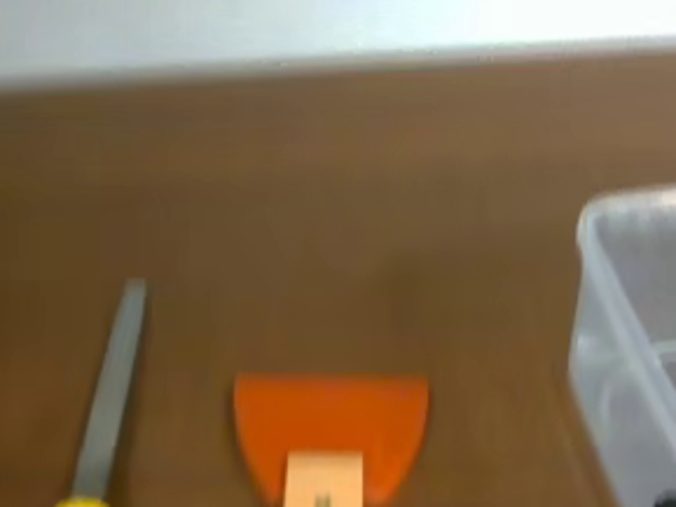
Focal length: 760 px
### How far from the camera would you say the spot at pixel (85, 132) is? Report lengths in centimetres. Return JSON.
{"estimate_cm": 58.0}

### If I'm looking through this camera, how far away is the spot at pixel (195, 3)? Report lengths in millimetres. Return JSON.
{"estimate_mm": 596}

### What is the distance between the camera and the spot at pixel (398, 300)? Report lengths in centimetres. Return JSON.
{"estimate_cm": 43.2}

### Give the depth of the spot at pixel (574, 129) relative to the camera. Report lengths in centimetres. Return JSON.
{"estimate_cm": 54.2}

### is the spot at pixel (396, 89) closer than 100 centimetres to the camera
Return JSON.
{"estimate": true}

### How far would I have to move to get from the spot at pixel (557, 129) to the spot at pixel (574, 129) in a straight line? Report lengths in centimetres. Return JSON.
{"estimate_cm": 1.1}

